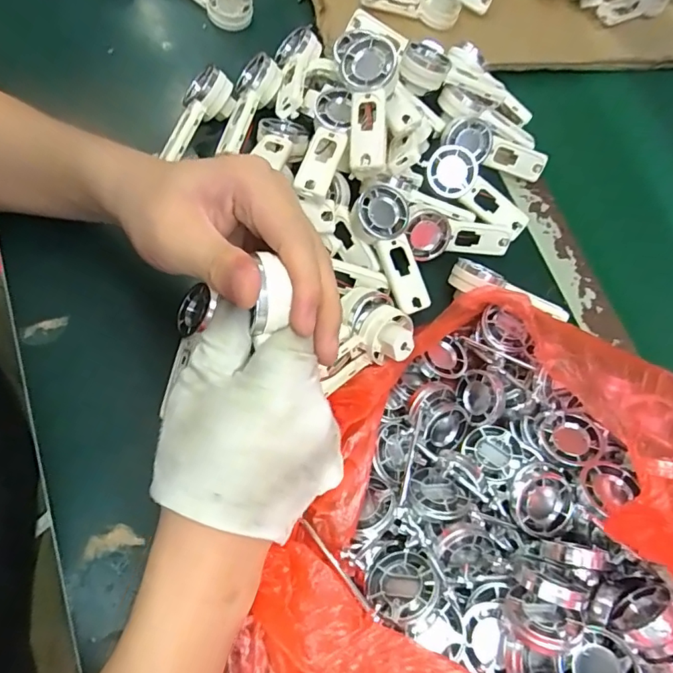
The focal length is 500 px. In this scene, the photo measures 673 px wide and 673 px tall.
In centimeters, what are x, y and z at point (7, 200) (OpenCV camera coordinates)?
(-20.4, -8.4, 31.4)

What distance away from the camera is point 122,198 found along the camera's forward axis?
258mm

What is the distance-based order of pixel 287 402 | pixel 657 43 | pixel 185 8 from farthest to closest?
pixel 657 43 > pixel 185 8 > pixel 287 402

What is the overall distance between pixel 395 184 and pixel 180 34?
0.27 metres

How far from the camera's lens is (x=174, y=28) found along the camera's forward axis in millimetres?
476

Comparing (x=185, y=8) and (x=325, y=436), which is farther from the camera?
(x=185, y=8)

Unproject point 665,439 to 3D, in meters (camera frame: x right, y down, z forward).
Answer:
(0.202, 0.063, 0.311)

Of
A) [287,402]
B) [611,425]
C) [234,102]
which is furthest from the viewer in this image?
[234,102]

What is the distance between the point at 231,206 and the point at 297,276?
4.9 cm

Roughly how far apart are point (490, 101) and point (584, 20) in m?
0.20

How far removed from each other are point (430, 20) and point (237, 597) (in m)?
0.50

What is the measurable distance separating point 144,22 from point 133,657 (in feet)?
1.70

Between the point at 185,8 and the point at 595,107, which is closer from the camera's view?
the point at 185,8

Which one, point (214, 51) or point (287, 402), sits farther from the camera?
point (214, 51)

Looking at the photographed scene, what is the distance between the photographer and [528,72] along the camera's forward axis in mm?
504

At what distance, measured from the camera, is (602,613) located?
0.28 metres

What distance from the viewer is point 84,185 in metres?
0.27

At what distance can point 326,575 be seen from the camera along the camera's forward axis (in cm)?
26.1

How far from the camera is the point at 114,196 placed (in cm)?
26.1

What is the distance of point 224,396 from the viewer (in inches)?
8.69

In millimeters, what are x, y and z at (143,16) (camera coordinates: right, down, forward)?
(-182, -301, 476)

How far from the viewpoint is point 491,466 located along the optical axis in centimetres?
32.7

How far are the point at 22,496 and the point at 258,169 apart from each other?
351mm
